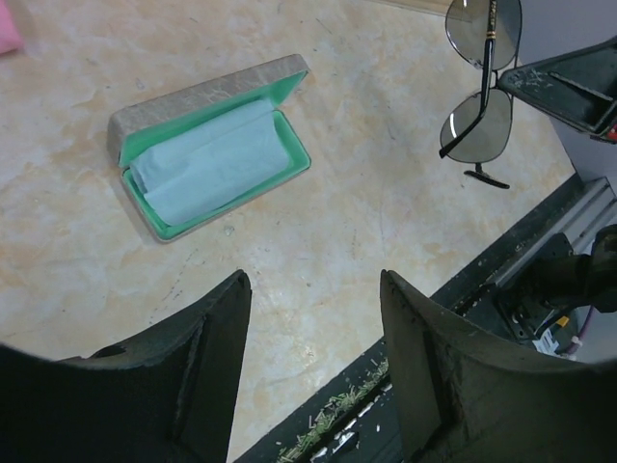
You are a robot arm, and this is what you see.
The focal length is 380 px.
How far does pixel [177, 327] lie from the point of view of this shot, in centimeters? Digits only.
9.0
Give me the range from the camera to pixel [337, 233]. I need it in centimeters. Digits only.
38.2
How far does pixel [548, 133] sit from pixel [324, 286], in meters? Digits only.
0.507
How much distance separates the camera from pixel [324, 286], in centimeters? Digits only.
36.2
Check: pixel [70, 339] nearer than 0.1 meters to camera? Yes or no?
No
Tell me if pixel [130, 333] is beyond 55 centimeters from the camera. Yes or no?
No
